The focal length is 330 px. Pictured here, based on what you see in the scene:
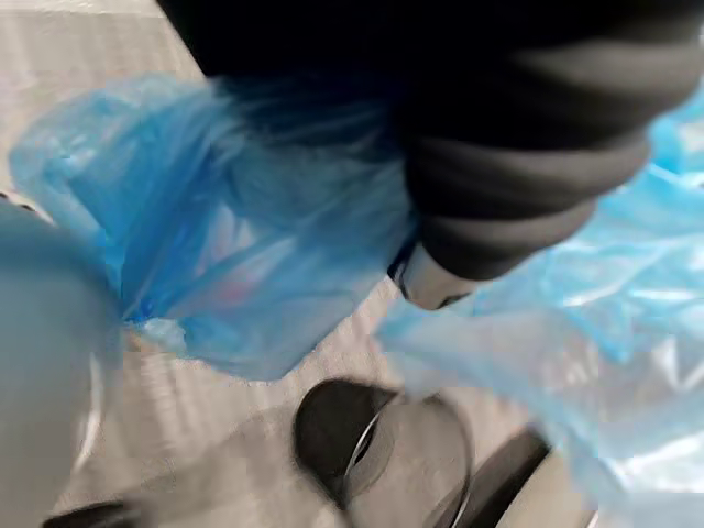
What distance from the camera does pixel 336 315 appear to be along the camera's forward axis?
0.094 meters

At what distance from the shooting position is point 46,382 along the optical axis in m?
0.170

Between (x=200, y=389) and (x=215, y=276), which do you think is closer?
(x=215, y=276)

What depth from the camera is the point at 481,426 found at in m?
0.852

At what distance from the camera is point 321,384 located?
0.628 meters

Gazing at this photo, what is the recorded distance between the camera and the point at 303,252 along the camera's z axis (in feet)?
0.271

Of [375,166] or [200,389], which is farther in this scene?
[200,389]

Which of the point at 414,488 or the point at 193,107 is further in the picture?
the point at 414,488

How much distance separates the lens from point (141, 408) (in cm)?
47.6

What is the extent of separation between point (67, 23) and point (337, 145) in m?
0.672

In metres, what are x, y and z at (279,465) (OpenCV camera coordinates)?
(-0.143, 0.335, 0.576)

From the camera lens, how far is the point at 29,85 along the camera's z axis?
1.436 ft

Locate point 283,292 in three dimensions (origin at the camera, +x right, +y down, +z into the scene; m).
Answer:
(-0.021, 0.005, 0.088)

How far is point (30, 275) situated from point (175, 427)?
1.388 feet

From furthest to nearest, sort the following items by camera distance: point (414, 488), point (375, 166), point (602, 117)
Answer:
point (414, 488) > point (375, 166) > point (602, 117)

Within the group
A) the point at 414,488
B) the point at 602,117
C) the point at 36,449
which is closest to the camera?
the point at 602,117

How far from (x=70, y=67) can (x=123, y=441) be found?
0.536 meters

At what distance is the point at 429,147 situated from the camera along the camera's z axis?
0.051m

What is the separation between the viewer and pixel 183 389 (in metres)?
0.508

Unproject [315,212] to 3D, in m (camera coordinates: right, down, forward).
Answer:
(-0.011, -0.014, 0.076)

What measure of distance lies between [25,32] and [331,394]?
72.3cm

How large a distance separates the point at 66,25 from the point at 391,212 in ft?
2.231

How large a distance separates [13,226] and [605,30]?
23.5cm
